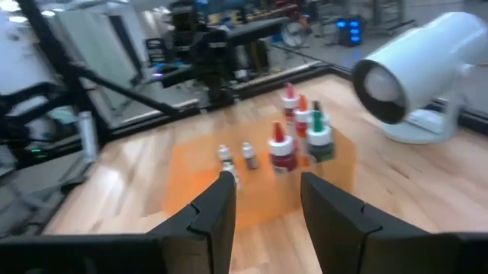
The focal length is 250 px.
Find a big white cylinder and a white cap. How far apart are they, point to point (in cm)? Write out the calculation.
Big white cylinder: pixel (421, 59), depth ≈ 31.9 cm
White cap: pixel (282, 148), depth ≈ 29.4 cm
Difference across the image ≈ 21.8 cm
Depth difference = 31.9 − 29.4 = 2.5 cm
Distance = √(difference across the image² + depth difference²) = √(21.8² + 2.5²) = 21.9 cm
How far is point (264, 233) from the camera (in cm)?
31.0
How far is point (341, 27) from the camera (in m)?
4.317
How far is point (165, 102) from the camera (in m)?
0.748
